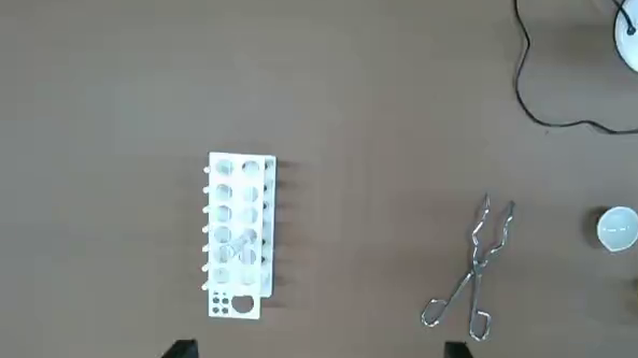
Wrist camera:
On which side, left or right, of the fingers is the white test tube rack at pixel (240, 234)?
left
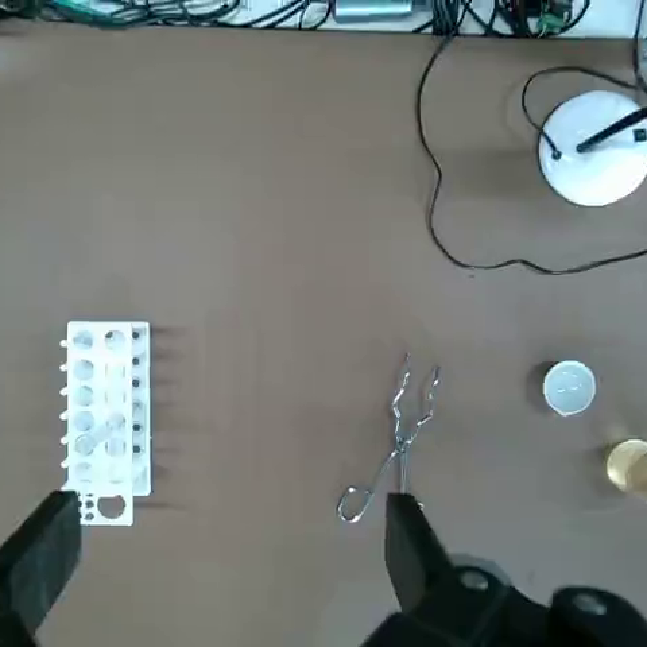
On which side, left or right, of the fingers is the white plastic test-tube rack at pixel (108, 422)?
left
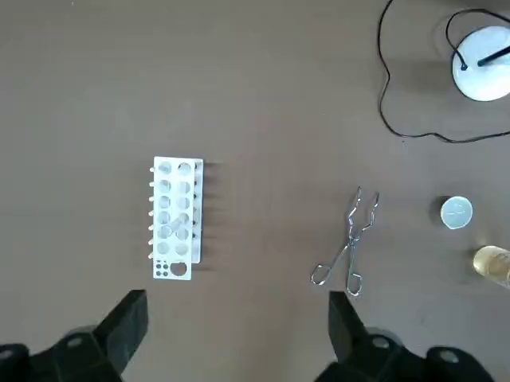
On which side, left or right, of the fingers is the white test tube rack at pixel (177, 219)?
left
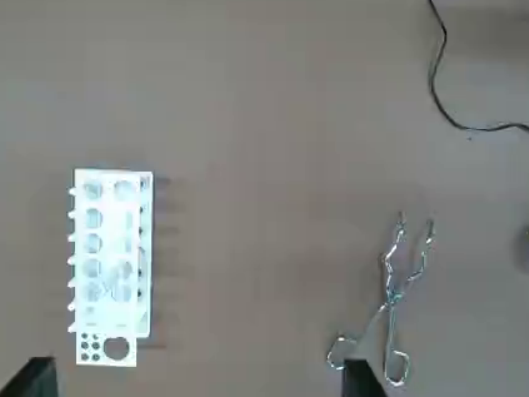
On which side, left or right, of the fingers is the white plastic test-tube rack at pixel (113, 269)?
left
